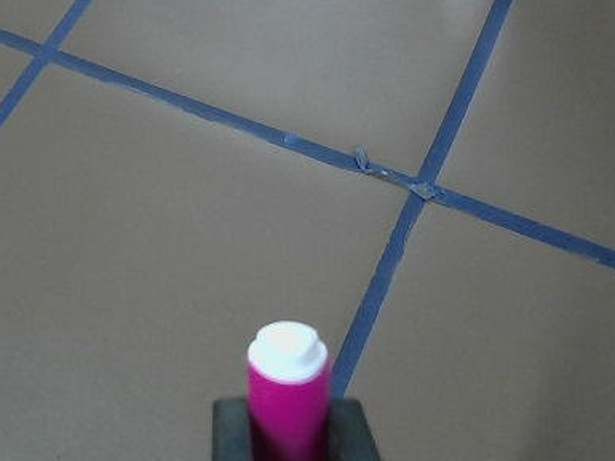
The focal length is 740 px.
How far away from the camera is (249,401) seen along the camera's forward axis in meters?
0.151

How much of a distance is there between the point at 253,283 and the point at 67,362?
102 mm

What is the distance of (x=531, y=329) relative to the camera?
37.6 cm

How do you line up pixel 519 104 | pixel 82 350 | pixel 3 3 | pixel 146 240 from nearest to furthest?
pixel 82 350 < pixel 146 240 < pixel 519 104 < pixel 3 3

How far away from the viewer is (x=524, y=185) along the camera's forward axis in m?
0.407

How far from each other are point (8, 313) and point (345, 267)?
6.98 inches

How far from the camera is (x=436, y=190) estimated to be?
405 millimetres

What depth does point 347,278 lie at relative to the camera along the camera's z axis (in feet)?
1.265

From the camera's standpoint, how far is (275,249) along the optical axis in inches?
15.44

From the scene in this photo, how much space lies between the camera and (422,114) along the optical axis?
0.425m

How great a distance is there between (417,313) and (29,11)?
30.8 cm

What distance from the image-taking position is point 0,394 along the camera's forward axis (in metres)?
0.360

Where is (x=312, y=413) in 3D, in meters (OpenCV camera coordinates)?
(0.001, 0.035, 0.147)

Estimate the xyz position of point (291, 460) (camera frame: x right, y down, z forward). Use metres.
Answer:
(-0.003, 0.045, 0.149)

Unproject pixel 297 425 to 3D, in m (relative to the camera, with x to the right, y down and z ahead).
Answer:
(-0.002, 0.038, 0.146)

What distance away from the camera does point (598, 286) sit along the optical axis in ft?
1.260

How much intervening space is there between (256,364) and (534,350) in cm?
25.7

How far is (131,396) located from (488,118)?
244 mm

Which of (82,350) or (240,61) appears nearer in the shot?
(82,350)

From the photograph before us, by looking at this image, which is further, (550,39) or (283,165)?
(550,39)

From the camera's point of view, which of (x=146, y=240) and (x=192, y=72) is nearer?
(x=146, y=240)

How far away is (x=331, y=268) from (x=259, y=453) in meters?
0.239

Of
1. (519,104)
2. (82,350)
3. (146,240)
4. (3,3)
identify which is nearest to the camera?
(82,350)
